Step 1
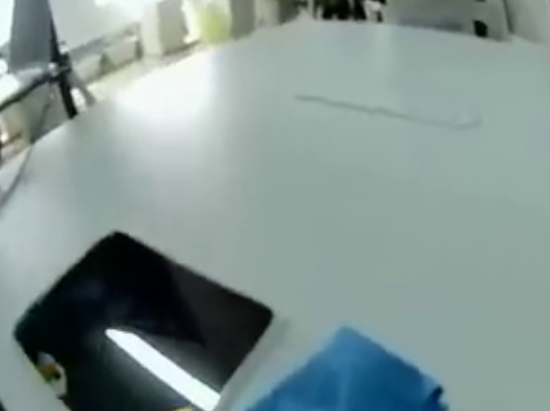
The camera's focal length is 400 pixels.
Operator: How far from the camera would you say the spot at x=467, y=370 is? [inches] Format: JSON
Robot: {"estimate_in": 8.7}
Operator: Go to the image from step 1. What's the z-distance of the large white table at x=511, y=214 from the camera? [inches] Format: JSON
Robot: {"estimate_in": 13.2}
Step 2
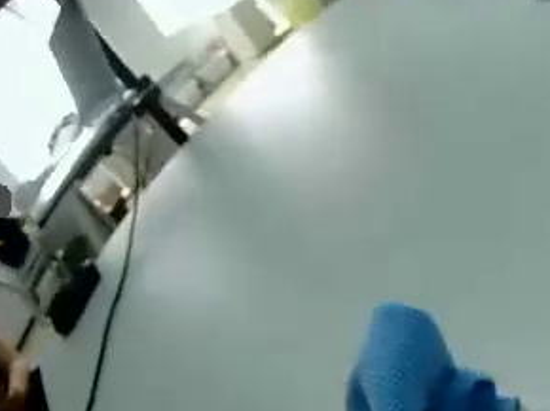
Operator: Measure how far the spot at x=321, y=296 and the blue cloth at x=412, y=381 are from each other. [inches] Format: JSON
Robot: {"estimate_in": 4.2}
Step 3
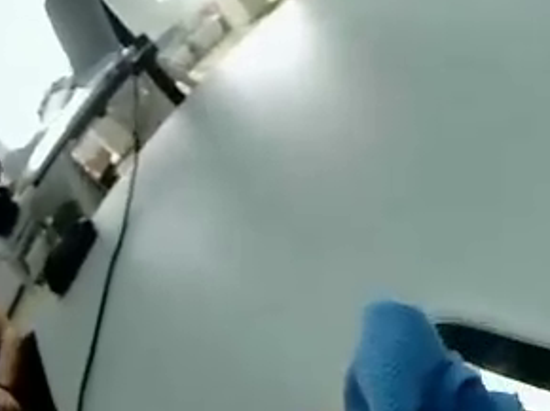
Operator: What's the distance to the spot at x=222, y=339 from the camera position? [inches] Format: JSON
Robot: {"estimate_in": 8.4}
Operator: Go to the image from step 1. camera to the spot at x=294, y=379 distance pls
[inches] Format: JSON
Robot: {"estimate_in": 9.1}
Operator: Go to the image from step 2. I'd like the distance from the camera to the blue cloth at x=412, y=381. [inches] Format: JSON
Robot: {"estimate_in": 3.9}
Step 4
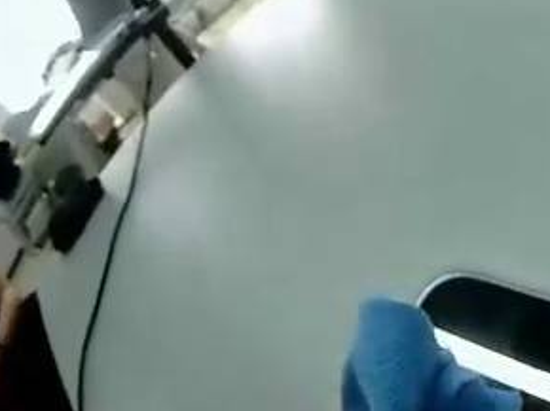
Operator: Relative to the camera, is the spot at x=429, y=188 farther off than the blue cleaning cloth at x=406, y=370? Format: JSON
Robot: {"estimate": true}
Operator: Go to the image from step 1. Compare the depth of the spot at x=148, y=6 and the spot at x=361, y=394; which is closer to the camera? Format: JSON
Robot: {"estimate": "spot at x=361, y=394"}
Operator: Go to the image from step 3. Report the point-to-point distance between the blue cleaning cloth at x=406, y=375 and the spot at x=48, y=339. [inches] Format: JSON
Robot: {"estimate_in": 17.2}
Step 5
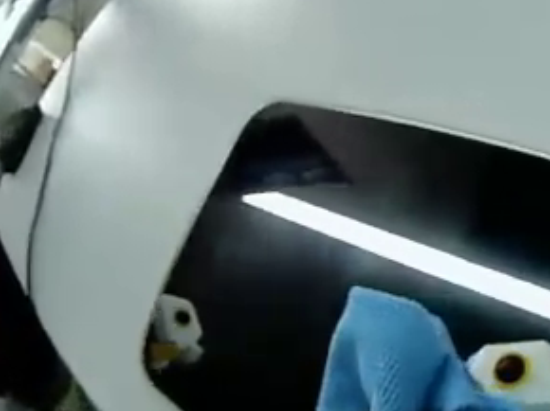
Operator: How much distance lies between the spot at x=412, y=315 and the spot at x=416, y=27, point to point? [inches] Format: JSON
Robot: {"estimate_in": 6.0}
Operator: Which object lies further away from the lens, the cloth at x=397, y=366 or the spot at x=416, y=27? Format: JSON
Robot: {"estimate": "spot at x=416, y=27"}
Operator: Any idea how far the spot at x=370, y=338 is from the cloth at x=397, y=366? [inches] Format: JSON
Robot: {"estimate_in": 0.5}
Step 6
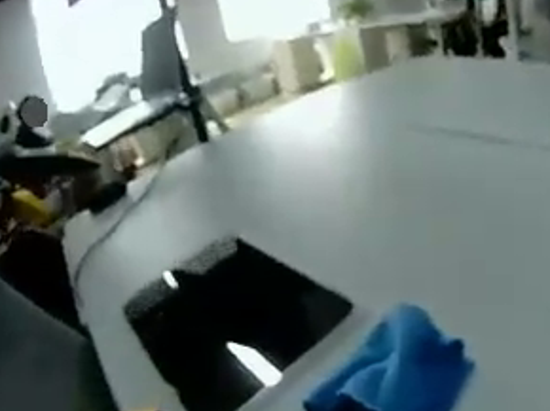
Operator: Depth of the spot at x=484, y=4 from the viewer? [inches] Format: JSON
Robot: {"estimate_in": 132.6}
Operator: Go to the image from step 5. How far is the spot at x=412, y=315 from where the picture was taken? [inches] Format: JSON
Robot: {"estimate_in": 4.5}
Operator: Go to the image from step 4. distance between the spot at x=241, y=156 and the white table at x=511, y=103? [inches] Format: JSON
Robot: {"estimate_in": 7.5}
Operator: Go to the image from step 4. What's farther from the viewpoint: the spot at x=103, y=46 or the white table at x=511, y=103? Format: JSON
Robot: {"estimate": "spot at x=103, y=46"}
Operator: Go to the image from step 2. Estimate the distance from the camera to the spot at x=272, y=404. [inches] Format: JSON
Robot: {"estimate_in": 7.0}
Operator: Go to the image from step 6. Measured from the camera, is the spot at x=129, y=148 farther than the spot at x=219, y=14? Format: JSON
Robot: {"estimate": false}
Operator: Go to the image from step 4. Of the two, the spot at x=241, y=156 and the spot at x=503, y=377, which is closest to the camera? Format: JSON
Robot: {"estimate": "spot at x=503, y=377"}
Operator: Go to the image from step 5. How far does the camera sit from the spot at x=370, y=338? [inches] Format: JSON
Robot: {"estimate_in": 4.4}
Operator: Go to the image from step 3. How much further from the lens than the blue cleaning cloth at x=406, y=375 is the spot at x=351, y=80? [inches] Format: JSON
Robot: {"estimate_in": 8.3}
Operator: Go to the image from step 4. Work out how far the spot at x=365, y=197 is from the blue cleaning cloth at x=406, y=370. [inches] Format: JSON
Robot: {"estimate_in": 4.4}
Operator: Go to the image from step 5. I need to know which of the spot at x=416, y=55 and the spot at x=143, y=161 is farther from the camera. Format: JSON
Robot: {"estimate": "spot at x=143, y=161"}
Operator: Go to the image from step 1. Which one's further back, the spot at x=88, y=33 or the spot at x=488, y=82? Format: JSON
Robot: {"estimate": "spot at x=88, y=33"}
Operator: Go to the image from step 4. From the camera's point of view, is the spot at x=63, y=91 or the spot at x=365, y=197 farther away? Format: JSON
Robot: {"estimate": "spot at x=63, y=91"}
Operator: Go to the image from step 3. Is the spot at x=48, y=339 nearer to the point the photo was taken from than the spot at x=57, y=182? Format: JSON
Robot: {"estimate": true}
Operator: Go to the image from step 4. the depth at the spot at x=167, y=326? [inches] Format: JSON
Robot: {"estimate_in": 9.4}
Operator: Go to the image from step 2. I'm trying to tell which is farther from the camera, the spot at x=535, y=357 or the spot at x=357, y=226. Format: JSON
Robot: {"estimate": "spot at x=357, y=226"}
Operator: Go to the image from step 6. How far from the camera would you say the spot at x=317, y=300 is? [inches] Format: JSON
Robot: {"estimate_in": 13.0}
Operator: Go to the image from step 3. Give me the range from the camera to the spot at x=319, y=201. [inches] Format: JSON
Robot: {"estimate_in": 9.3}
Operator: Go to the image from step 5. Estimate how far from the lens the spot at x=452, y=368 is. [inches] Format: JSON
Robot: {"estimate_in": 3.9}
